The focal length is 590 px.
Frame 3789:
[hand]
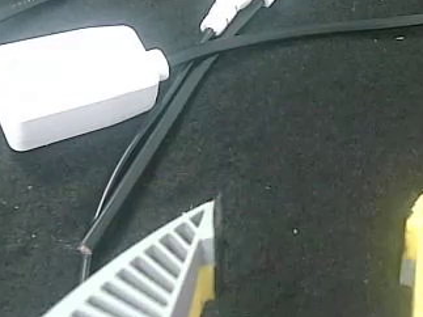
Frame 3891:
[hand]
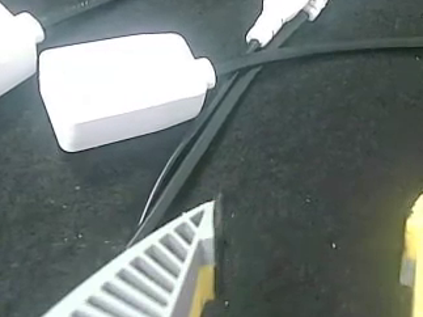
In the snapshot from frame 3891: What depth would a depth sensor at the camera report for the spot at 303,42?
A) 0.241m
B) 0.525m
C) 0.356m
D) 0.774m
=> A
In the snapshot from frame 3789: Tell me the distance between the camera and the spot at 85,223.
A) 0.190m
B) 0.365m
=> A
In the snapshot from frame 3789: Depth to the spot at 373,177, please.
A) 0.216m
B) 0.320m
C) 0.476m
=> A
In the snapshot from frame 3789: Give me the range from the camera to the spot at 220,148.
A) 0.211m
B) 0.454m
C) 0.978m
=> A
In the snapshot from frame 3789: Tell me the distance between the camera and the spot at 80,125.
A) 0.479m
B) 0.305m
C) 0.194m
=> C
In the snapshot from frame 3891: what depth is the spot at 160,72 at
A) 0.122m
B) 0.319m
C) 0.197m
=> C
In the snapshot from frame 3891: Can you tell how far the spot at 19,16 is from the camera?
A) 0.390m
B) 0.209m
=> B
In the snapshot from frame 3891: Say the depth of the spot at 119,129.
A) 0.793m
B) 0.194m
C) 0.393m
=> B
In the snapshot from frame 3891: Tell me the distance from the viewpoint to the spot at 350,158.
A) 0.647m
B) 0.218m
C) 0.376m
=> B
